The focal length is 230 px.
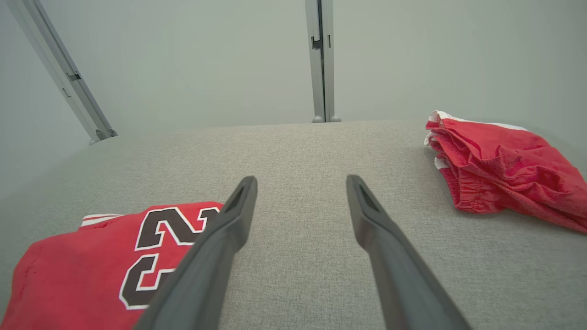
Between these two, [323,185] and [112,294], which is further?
[323,185]

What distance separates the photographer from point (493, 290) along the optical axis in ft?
0.602

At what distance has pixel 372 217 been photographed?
8.1 cm

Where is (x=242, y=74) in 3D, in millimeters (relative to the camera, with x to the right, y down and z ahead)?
(-181, -323, 808)

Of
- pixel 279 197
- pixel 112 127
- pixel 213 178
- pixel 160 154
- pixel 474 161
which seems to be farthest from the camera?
pixel 112 127

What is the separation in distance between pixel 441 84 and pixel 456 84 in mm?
44

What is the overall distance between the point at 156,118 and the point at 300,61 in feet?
2.221

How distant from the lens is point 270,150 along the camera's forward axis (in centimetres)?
40.4

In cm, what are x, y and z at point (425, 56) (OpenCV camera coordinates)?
(39.8, -32.5, 66.9)

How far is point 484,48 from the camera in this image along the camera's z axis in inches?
24.65

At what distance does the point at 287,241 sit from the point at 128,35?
38.32 inches

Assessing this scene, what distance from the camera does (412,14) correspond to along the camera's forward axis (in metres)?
0.620

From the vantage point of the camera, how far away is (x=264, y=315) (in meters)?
0.197

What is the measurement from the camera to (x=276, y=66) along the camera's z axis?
77.3cm

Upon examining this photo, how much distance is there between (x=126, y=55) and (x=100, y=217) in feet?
2.737

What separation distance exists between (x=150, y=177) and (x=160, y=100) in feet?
2.247

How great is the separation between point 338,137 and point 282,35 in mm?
480

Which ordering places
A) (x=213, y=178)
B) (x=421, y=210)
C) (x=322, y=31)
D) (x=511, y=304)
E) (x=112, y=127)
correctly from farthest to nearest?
(x=112, y=127)
(x=322, y=31)
(x=213, y=178)
(x=421, y=210)
(x=511, y=304)

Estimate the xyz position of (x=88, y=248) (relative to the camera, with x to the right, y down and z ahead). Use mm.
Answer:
(-209, 86, 224)

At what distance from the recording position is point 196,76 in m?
0.841

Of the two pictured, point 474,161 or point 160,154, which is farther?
point 160,154

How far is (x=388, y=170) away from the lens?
0.318 m

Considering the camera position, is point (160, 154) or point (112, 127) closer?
point (160, 154)
